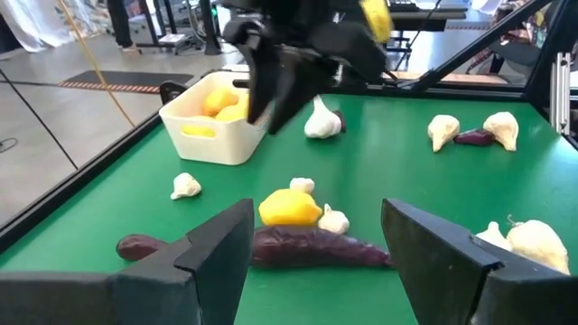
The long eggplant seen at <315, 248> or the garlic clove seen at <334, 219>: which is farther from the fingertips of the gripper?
garlic clove
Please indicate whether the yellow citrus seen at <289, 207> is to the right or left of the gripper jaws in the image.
left
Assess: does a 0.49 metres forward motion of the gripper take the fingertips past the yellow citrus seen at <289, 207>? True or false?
True
